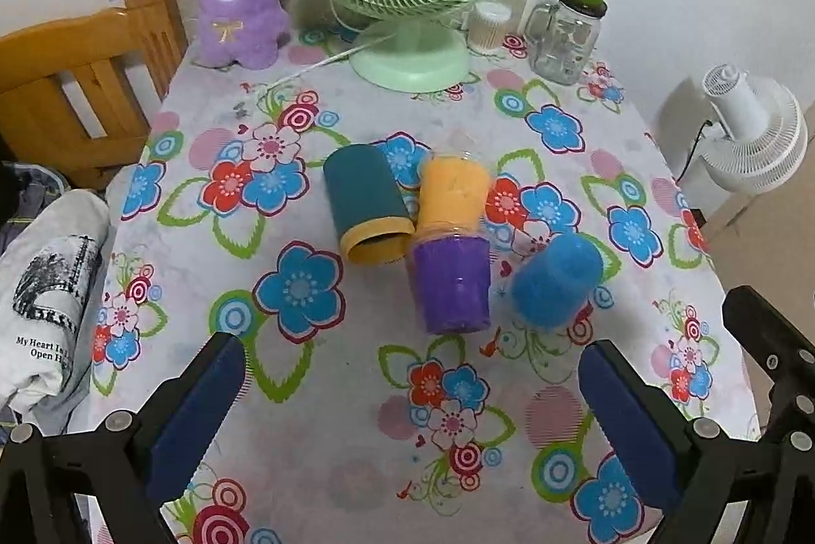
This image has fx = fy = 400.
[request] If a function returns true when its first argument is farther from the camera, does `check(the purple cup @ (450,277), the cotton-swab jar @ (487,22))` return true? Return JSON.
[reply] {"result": "no"}
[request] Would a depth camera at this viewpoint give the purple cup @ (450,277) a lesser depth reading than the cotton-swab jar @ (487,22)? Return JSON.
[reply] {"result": "yes"}
